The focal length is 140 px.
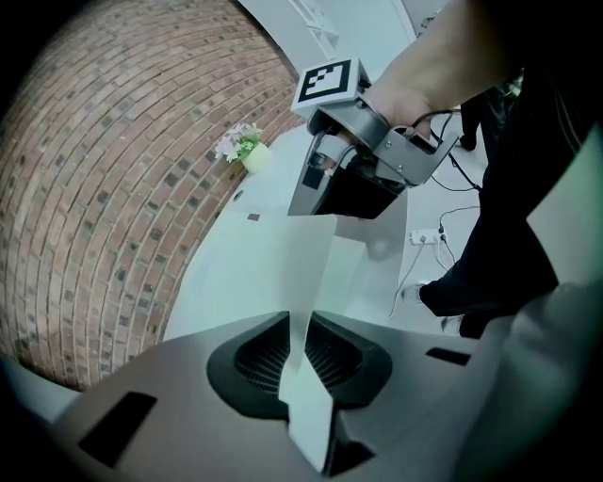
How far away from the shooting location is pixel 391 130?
8.4cm

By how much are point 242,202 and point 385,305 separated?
47.6cm

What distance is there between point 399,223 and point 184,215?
627 mm

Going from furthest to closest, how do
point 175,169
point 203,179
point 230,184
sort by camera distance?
point 230,184
point 203,179
point 175,169

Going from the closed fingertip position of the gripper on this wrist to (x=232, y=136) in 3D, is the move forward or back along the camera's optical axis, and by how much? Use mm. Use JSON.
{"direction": "forward", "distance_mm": 318}

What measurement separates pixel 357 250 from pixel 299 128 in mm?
690

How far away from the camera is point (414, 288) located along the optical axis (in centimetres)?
64.1

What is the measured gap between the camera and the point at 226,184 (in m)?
0.55

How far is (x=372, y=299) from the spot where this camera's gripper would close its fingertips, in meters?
0.08

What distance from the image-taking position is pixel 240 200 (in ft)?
1.55

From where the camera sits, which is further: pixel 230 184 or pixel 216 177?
pixel 230 184

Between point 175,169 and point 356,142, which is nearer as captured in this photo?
point 356,142

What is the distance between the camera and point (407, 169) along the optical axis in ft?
0.29

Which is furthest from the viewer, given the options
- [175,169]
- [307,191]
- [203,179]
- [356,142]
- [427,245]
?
[427,245]

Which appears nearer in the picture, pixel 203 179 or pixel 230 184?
pixel 203 179

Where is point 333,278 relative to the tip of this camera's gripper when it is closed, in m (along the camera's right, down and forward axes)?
(0.036, -0.005, 0.071)

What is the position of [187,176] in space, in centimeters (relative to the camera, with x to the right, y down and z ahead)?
(-41.7, -24.2, 42.2)

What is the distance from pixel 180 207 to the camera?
42.5 cm

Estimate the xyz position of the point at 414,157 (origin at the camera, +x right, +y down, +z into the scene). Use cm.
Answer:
(8.9, -6.5, 8.3)

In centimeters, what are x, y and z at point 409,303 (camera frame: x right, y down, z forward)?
(59.8, 33.9, 62.2)

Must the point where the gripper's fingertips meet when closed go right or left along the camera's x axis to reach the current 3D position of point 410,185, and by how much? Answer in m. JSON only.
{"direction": "right", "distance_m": 0.086}

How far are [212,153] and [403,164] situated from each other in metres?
0.66

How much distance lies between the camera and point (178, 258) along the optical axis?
0.44m

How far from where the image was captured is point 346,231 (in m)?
0.20

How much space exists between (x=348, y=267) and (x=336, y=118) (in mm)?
162

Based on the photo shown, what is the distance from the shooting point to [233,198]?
0.53m

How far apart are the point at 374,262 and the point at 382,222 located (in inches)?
2.34
